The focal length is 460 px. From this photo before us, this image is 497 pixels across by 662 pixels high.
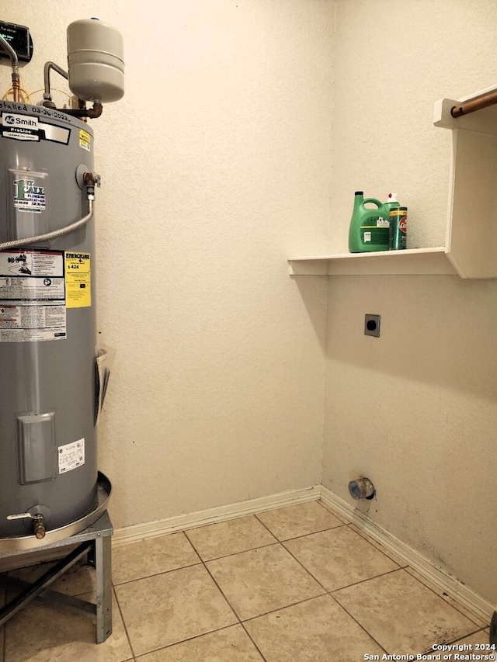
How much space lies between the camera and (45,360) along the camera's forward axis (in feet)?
4.17

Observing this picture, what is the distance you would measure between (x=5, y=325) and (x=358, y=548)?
1624mm

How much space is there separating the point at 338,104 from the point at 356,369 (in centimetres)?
126

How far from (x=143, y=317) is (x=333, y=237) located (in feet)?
3.31

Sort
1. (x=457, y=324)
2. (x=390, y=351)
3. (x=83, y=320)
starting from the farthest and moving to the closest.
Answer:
(x=390, y=351)
(x=457, y=324)
(x=83, y=320)

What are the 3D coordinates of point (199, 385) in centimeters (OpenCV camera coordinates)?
(-22, 25, 208)

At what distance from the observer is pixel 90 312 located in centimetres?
141

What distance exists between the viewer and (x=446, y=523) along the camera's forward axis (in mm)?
1694

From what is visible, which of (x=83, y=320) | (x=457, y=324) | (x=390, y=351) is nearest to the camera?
(x=83, y=320)

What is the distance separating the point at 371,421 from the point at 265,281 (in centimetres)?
80

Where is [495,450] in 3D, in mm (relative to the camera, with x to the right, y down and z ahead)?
(815, 395, 1520)

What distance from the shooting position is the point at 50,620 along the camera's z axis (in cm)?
153

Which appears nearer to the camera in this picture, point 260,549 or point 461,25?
point 461,25

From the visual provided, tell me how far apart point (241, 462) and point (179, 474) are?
0.31 metres

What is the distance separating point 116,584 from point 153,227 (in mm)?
1387

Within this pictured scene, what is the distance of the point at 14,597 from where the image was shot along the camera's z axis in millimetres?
1637

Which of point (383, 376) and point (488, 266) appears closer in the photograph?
point (488, 266)

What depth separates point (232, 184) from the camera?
203cm

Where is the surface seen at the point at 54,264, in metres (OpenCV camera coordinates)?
(-0.53, -0.18, 1.27)

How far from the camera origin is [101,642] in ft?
4.71

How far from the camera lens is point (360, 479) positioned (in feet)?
6.88

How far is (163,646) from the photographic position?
143 centimetres
